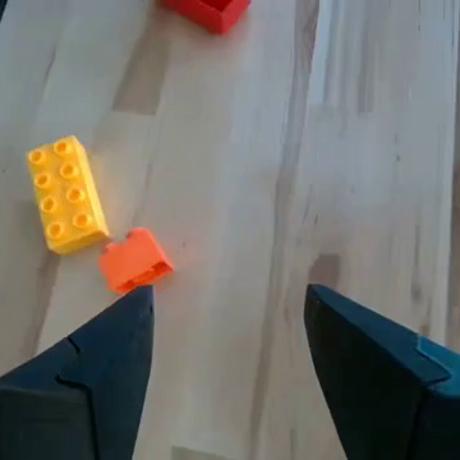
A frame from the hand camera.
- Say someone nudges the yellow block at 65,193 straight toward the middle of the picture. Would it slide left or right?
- right
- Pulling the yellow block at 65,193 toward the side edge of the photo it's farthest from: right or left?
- right
